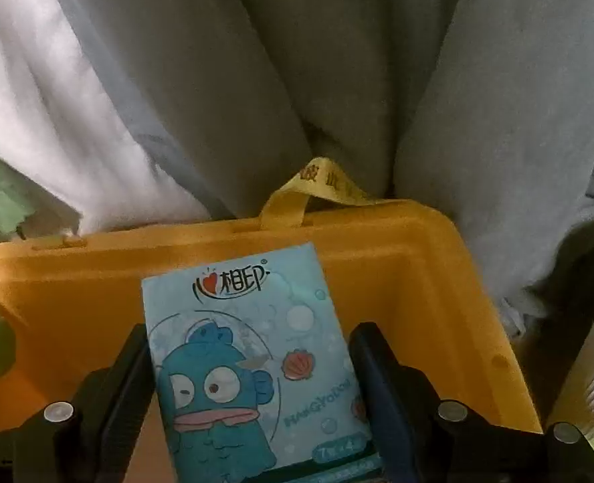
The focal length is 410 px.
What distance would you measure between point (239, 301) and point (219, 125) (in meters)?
0.126

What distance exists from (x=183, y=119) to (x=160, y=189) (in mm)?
113

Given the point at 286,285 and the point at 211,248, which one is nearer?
the point at 286,285

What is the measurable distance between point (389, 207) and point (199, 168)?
4.34 inches

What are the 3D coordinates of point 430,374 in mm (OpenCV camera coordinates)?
(61, 60, 173)

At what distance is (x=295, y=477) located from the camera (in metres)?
0.086

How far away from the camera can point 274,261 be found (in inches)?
4.50

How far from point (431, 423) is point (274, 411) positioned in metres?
0.037

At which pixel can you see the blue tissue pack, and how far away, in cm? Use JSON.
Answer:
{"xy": [258, 387], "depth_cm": 9.6}

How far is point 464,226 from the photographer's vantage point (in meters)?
0.214

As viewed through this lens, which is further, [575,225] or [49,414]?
[575,225]

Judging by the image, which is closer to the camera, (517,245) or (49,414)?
(49,414)

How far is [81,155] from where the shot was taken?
0.254m

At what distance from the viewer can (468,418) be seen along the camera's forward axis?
3.05 inches

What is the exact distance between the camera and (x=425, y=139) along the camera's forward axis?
19.6 cm

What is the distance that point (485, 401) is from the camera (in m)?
0.128

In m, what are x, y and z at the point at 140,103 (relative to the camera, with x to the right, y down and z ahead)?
(-0.111, -0.099, 0.267)

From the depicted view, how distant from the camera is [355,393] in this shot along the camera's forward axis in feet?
0.323
